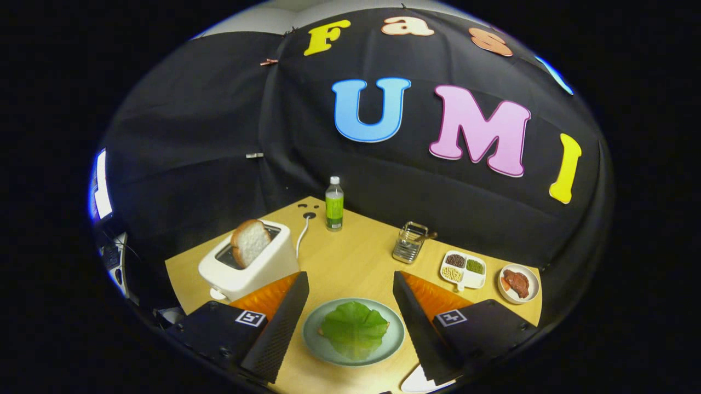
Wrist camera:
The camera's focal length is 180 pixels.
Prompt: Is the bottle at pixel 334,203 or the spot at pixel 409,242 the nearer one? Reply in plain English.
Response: The spot at pixel 409,242 sits closer.

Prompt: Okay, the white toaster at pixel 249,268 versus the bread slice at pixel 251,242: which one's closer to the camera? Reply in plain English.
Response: Looks like the white toaster.

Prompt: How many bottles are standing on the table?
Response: One

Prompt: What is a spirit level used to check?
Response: A spirit level is used to check whether a surface is perfectly horizontal or vertical.

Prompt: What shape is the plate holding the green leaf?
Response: Round

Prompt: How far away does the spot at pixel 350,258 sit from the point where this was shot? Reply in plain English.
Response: I'd estimate 50.4 centimetres.

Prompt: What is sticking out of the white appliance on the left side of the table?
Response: A slice of bread

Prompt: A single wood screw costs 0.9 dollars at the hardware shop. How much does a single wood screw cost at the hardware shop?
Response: A single wood screw costs 0.9 dollars.

